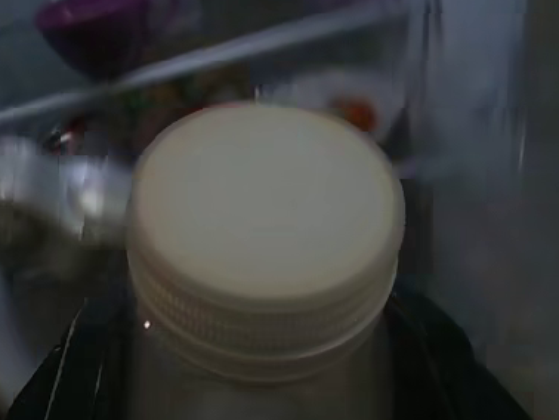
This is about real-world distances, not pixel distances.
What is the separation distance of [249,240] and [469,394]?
3.3cm

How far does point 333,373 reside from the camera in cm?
8.5

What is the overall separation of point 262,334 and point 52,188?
216mm

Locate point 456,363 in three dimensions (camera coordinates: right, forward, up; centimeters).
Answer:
(2.3, 8.3, -2.0)

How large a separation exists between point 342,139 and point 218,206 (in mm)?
23

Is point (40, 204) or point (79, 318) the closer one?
point (79, 318)

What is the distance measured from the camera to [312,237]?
2.96 inches

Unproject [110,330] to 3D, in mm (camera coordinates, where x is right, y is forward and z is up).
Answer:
(-24, 83, -17)

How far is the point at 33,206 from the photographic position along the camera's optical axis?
0.830ft

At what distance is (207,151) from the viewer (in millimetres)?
85

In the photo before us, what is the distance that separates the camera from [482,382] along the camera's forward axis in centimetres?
8.2

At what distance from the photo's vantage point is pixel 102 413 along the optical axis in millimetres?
73

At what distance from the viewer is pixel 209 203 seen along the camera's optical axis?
78 mm

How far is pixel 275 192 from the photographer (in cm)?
7.9

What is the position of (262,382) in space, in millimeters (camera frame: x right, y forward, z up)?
(-2, 79, -22)

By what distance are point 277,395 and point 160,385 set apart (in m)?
0.016

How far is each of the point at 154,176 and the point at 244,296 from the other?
0.023m

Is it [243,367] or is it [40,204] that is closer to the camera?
[243,367]

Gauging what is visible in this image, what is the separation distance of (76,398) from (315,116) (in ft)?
0.173

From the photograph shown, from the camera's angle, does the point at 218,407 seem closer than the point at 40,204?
Yes

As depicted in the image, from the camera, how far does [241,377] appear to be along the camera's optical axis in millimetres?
78
